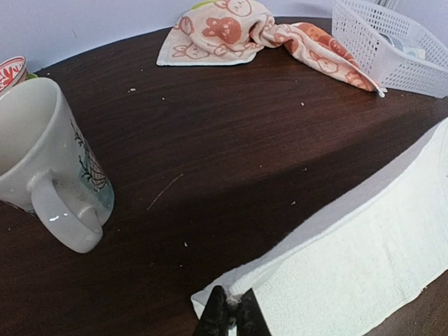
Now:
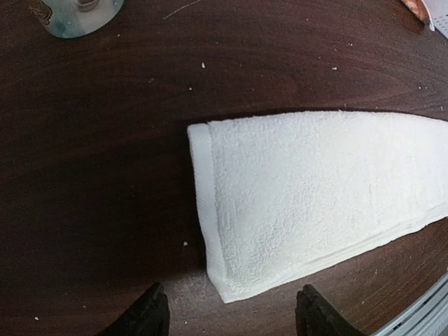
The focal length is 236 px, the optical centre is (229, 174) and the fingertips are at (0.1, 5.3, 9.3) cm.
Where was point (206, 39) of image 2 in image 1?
[183, 221]
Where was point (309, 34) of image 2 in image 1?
[265, 182]
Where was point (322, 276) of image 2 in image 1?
out of view
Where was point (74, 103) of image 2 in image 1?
[101, 288]
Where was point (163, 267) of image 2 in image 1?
out of view
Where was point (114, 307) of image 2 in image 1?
out of view
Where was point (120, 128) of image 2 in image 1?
[139, 302]
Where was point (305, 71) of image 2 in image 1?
[267, 219]
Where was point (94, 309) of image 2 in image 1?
out of view
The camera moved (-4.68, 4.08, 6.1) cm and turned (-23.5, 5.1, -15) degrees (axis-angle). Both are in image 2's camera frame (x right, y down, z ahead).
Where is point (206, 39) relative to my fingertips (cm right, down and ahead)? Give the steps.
In image 1: (183, 221)
Lens distortion: too large to triangulate
Estimated depth ≈ 16.0 cm
Right of the camera ≈ -1.8 cm
Down from the camera ≈ -10.4 cm
From the fingertips = (right, down, depth) - fingertips = (-1.8, -10.4, 16.0) - (0.1, 5.3, 9.3) = (-1.9, -15.7, 6.7) cm
Between the fingers? no
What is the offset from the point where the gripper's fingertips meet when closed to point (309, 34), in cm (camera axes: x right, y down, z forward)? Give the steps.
In image 1: (265, 182)
Lens distortion: too large to triangulate
Estimated depth ≈ 18.4 cm
Right of the camera ≈ 7.4 cm
Down from the camera ≈ -13.0 cm
From the fingertips = (right, down, depth) - fingertips = (7.4, -13.0, 18.4) - (0.1, 5.3, 9.3) = (7.3, -18.3, 9.1) cm
Between the fingers? no
